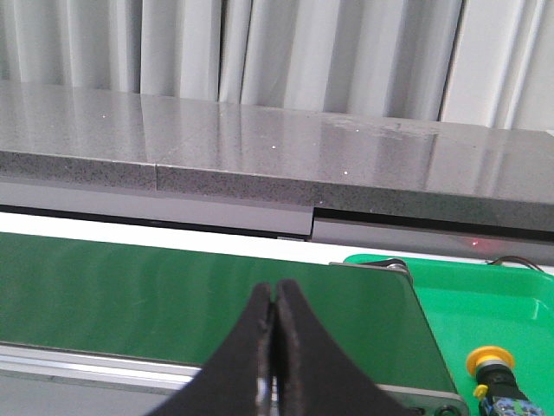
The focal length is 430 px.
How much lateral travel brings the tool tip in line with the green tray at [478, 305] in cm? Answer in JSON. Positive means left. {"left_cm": -22.7}
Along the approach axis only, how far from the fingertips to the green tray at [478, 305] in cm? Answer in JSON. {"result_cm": 31.9}
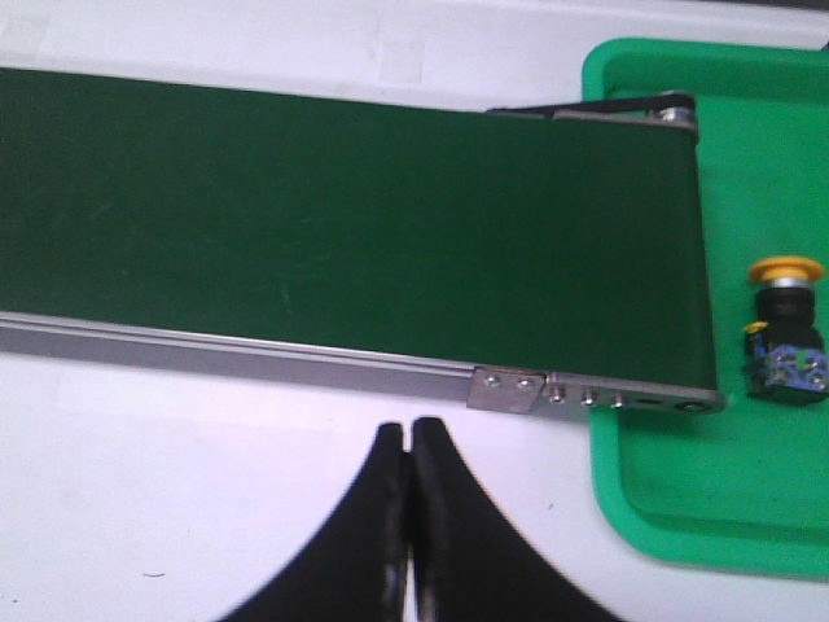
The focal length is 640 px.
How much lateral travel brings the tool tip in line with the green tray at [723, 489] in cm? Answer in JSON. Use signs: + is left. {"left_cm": -15.8}
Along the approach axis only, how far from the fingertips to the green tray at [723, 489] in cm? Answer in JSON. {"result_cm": 18.1}
